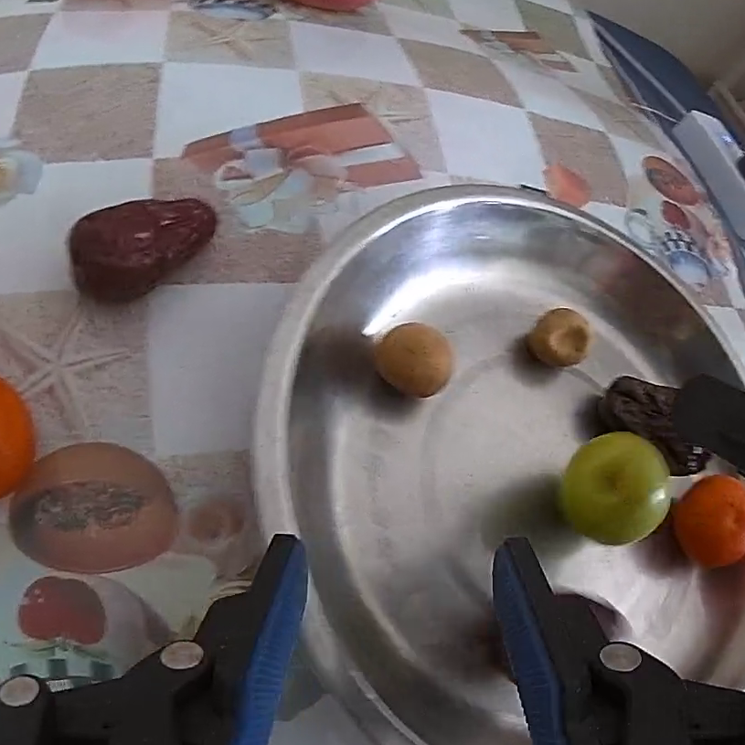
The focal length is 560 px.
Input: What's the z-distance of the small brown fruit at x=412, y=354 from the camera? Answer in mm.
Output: 184 millimeters
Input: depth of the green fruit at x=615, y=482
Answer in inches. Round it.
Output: 7 inches
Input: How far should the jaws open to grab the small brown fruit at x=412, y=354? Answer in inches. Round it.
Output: 1 inch
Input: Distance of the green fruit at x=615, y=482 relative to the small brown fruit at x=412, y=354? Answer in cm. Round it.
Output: 8 centimeters
